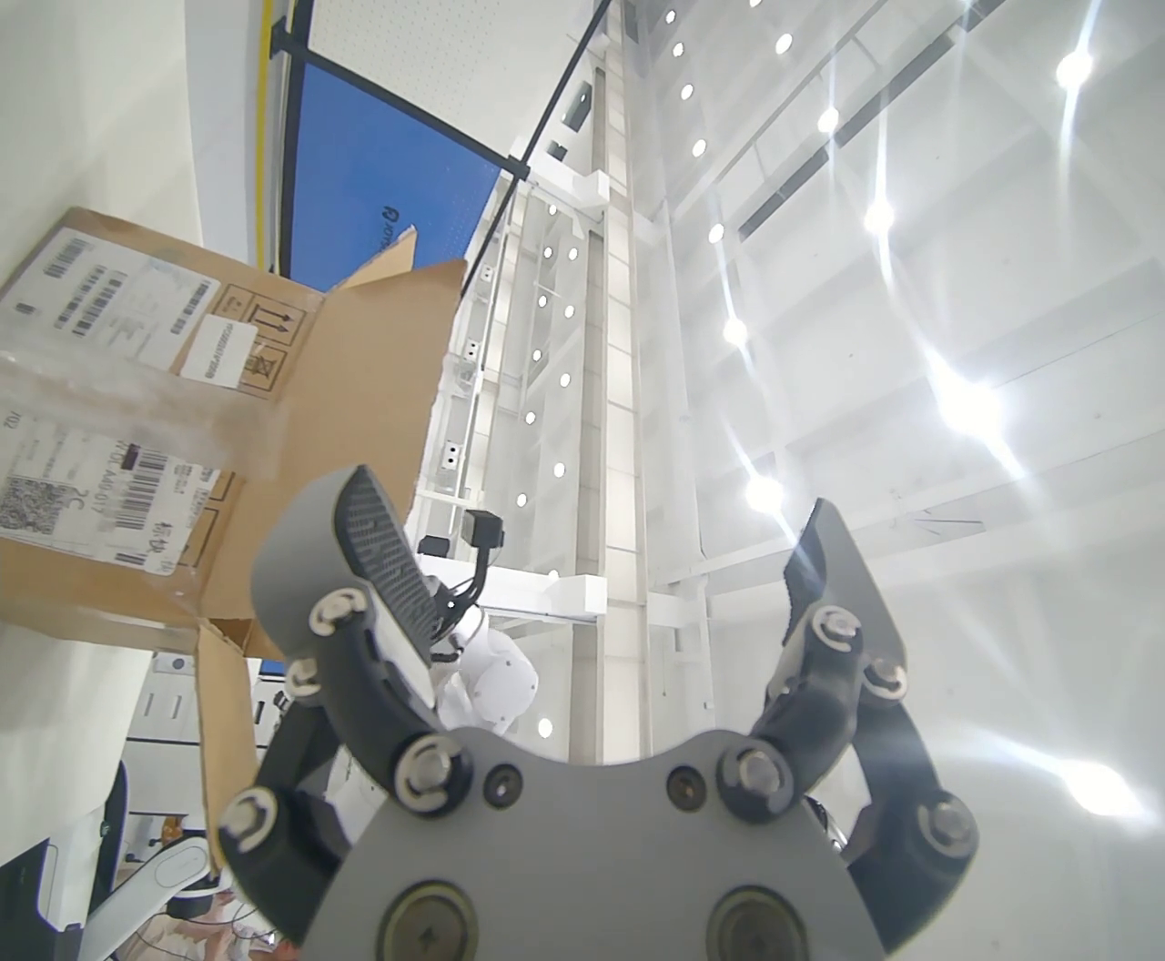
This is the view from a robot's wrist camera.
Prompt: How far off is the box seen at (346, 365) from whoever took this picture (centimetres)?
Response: 25.9cm, roughly.

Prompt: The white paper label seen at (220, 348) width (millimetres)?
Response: Just about 31mm.

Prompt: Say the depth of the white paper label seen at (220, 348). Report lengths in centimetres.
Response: That's 25.3cm.

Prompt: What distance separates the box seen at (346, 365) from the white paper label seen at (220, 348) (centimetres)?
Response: They're about 7.8cm apart.

